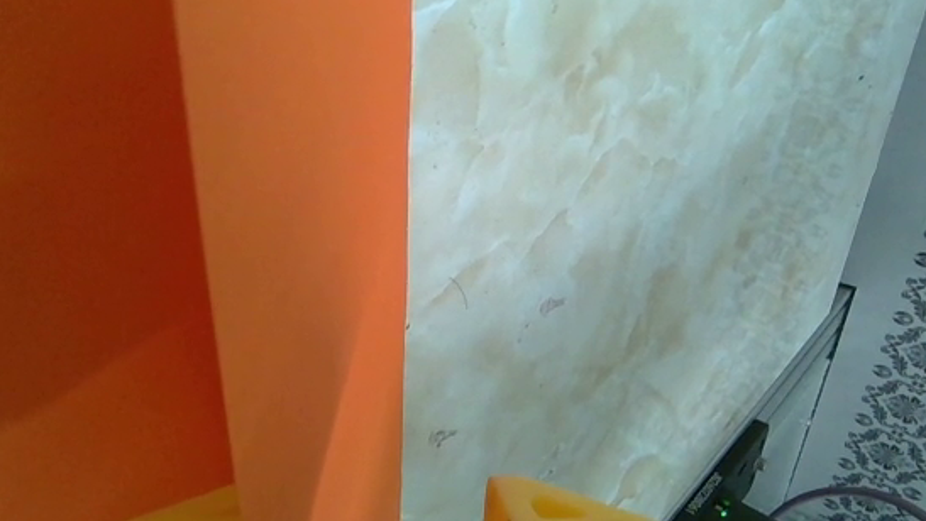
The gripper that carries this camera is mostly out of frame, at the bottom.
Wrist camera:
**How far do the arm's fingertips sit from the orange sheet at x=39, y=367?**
0.053 metres

